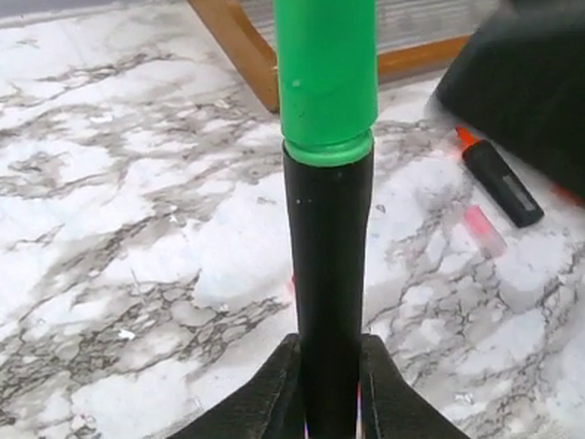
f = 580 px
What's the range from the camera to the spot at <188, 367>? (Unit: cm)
The camera is 31.6cm from the spot at <188, 367>.
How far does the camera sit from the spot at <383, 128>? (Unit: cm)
45.8cm.
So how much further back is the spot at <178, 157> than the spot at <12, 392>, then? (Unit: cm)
Looks like 11.7cm.
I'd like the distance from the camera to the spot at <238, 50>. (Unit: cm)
Close to 47.6cm.
